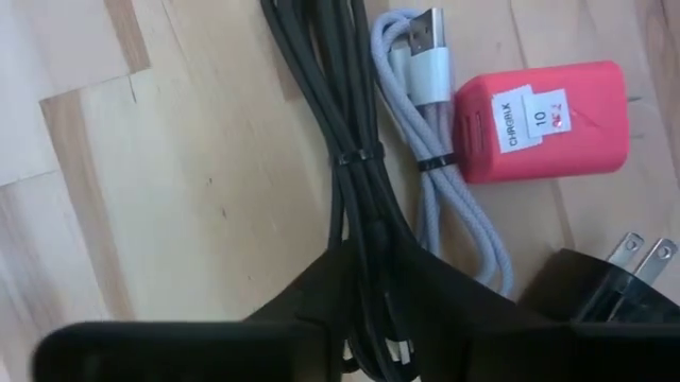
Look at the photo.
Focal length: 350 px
* **jaw alignment to the small black adapter:** 0.07m right / 0.01m down
* **wrist-cam TCP alignment to the pink charger:** 0.04m right / 0.04m up
